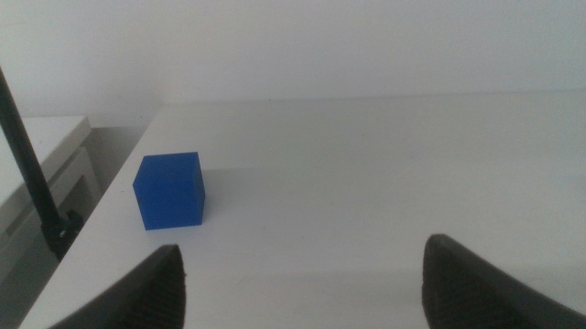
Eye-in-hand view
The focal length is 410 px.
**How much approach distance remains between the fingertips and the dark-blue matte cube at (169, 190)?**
23.3 centimeters more.

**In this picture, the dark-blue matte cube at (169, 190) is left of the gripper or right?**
Pretty sure it's left.

